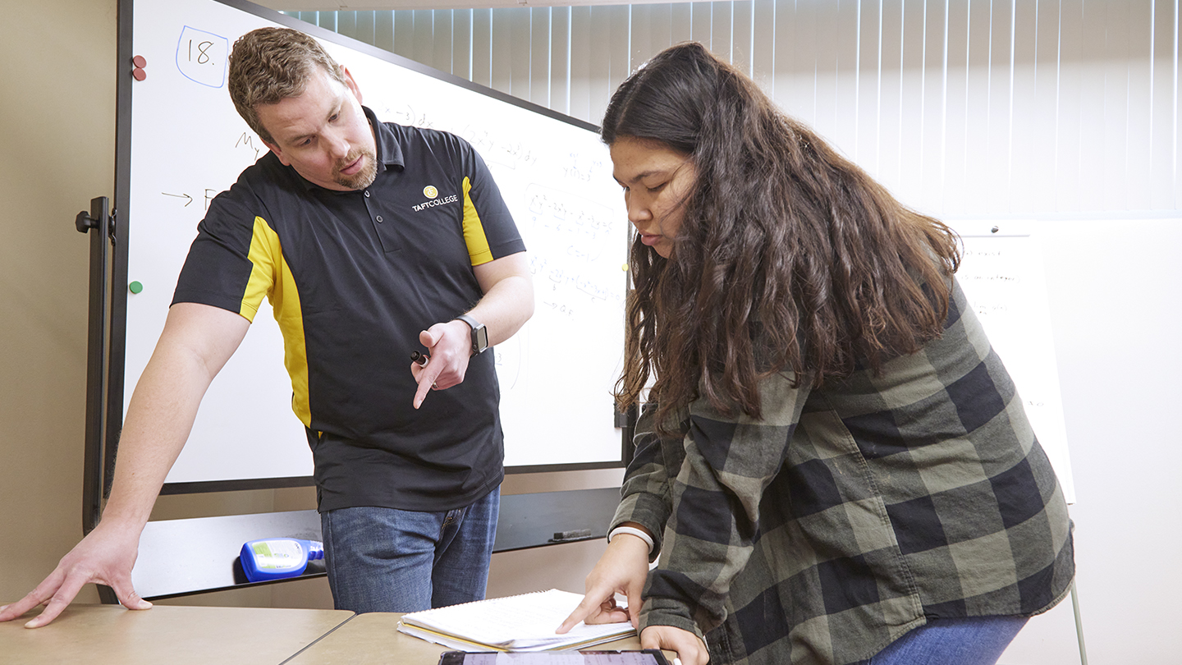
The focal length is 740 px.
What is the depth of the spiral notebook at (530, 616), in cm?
82.6
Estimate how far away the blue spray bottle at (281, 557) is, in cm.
164.6
